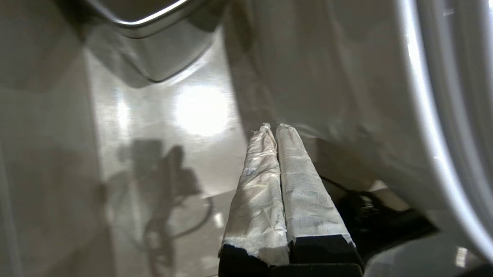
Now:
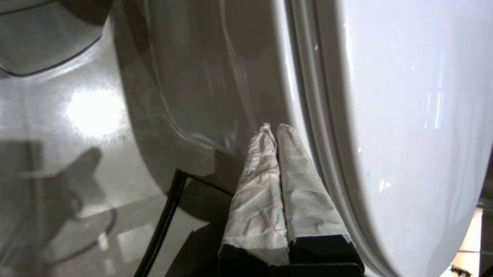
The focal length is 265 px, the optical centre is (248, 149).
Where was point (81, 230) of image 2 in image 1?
[202, 209]
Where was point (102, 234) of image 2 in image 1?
[218, 213]
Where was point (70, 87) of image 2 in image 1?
[192, 87]
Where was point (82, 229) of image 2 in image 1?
[203, 208]
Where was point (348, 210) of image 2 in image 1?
[488, 196]
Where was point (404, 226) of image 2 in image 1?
out of view
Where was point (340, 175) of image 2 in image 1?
[478, 155]
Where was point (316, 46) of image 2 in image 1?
[449, 11]
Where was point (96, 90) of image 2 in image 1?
[211, 89]
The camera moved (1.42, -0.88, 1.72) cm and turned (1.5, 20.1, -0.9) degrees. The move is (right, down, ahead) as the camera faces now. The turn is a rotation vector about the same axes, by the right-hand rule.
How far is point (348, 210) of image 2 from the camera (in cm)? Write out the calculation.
In image 1: (488, 196)
Lens distortion: small
Corrected for the turn = (488, 196) rotated by (-1.5, -20.1, 0.9) degrees = (355, 195)
Parallax in y = 195 - 210 = -15 px
Pixels from centre = 195 - 149 = 46 px
Depth = (focal length * move down - pixels from centre * move ahead) / parallax = (265 * (-0.88) - 46 * 1.72) / (-15) = (-233.2 - 79.12) / (-15) = -312.32 / (-15) = 20.8 cm
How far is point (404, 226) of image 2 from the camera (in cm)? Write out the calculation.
In image 1: out of view, so can't triangulate
Estimated depth ~ 22.4 cm
